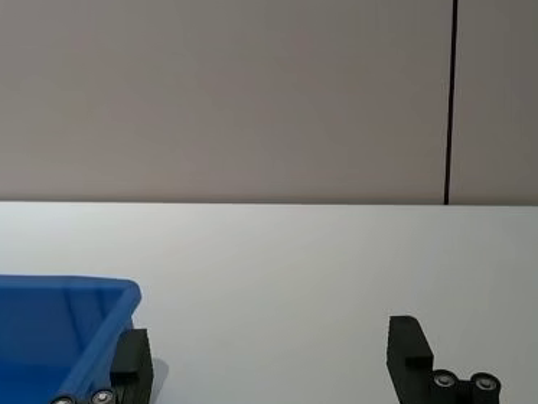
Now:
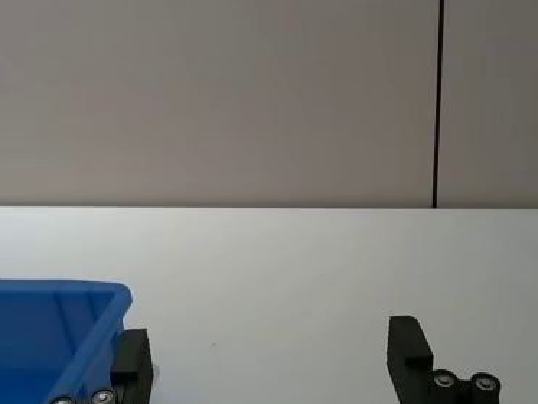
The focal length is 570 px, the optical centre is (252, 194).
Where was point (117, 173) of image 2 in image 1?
[126, 169]
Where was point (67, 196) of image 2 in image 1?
[75, 192]
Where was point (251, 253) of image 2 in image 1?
[261, 250]
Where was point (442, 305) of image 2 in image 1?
[454, 303]
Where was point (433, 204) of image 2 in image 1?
[444, 199]
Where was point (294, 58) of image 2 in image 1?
[305, 53]
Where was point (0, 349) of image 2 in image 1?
[9, 345]
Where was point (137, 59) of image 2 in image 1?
[147, 54]
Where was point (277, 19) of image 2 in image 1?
[288, 14]
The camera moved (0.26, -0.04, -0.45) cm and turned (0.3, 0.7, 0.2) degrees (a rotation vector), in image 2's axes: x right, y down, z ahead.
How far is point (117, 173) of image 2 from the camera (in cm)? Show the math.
Same point in image 1: (126, 169)
Lens distortion: small
Corrected for the turn = (126, 169) rotated by (-0.3, -0.7, -0.2) degrees = (119, 172)
Parallax in x = 119 - 117 = 2 px, too small to triangulate
Estimated depth ~ 63.2 cm
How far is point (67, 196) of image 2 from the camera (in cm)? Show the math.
Same point in image 1: (75, 192)
Lens distortion: small
Corrected for the turn = (75, 192) rotated by (-0.3, -0.7, -0.2) degrees = (67, 196)
Parallax in x = 67 - 67 = 0 px, too small to triangulate
Estimated depth ~ 65.8 cm
